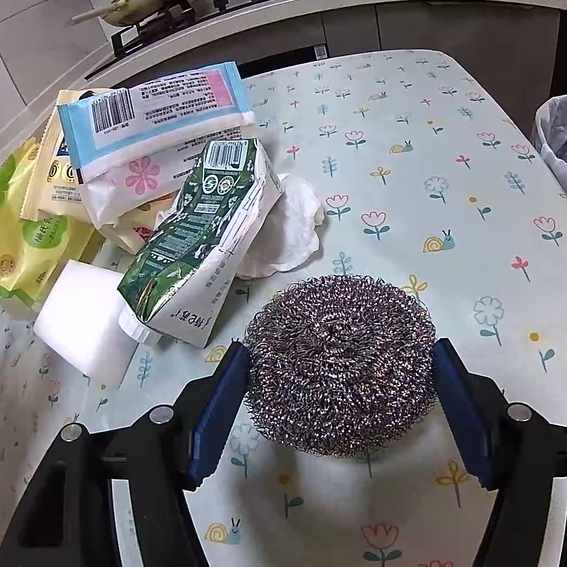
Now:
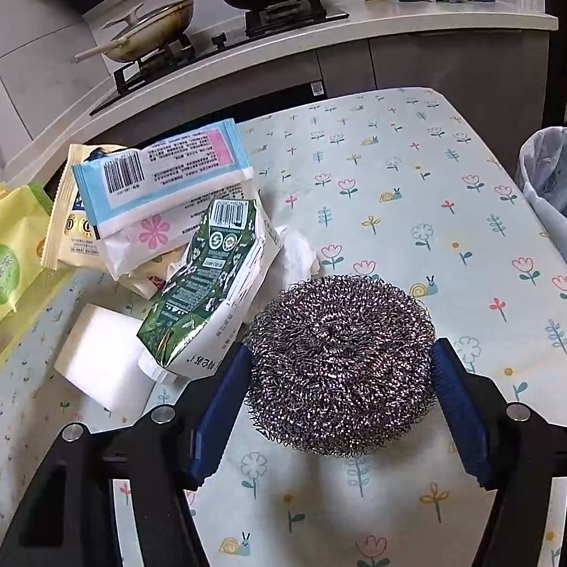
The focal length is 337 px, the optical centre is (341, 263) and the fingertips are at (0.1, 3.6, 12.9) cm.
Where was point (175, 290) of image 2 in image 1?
[162, 238]
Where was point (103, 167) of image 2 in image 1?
[90, 105]
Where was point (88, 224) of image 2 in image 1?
[72, 169]
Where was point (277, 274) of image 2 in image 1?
[277, 221]
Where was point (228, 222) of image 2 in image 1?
[225, 163]
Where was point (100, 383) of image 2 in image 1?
[79, 347]
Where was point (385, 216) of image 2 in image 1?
[396, 168]
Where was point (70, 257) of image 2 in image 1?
[51, 206]
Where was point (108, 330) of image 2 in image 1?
[89, 286]
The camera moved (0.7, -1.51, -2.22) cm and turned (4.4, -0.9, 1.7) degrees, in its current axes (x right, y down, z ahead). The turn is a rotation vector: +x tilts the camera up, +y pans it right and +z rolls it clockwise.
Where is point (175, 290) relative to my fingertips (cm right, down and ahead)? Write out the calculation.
Same point in image 1: (162, 238)
Lens distortion: too large to triangulate
Estimated depth ≈ 19.7 cm
Right of the camera ≈ -10.6 cm
Down from the camera ≈ 1.7 cm
Offset = (right, down, depth) − fingertips = (-10.6, 1.7, 19.7) − (0.1, 3.6, 12.9) = (-10.7, -1.9, 6.8) cm
Between the fingers? no
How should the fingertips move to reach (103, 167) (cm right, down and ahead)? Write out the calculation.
Same point in image 1: (90, 105)
Lens distortion: too large to triangulate
Estimated depth ≈ 17.3 cm
Right of the camera ≈ -15.6 cm
Down from the camera ≈ -6.3 cm
Offset = (right, down, depth) − fingertips = (-15.6, -6.3, 17.3) − (0.1, 3.6, 12.9) = (-15.7, -9.9, 4.4) cm
Between the fingers? no
